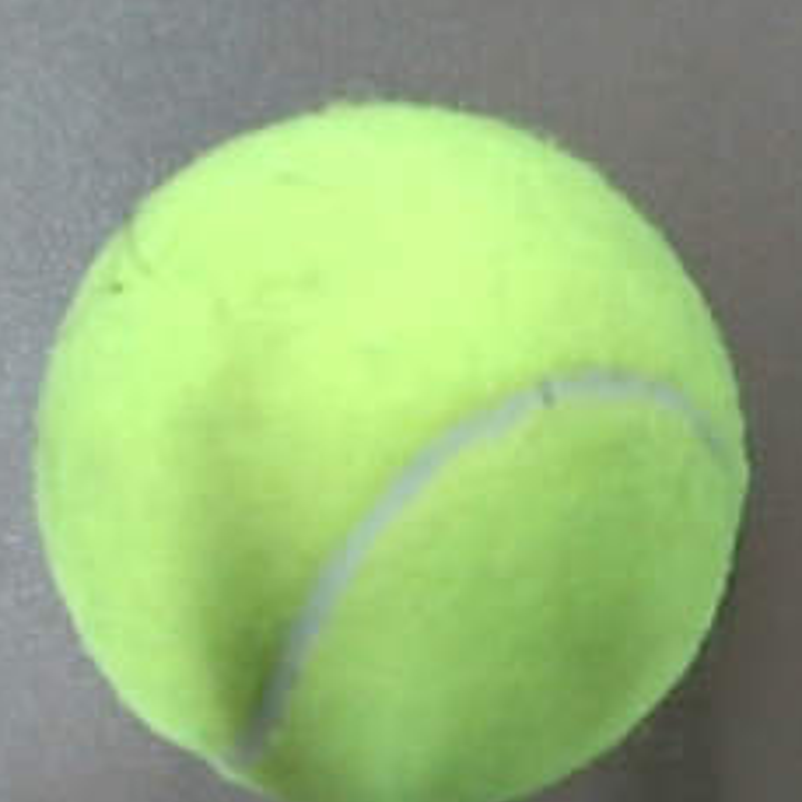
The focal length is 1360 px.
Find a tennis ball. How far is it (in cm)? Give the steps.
Pixel: (393, 439)
Opposite edges: (46, 374), (733, 545)
Size in the image = √((733 − 46)² + (545 − 374)²) = 708 px
Actual size ≈ 5.9 cm
Distance from the camera = focal length × actual size ÷ size in the image = 1360 × 5.9 ÷ 708 = 11.3 cm
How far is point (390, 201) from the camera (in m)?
0.107
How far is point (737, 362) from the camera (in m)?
0.135
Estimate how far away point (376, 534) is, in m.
0.105
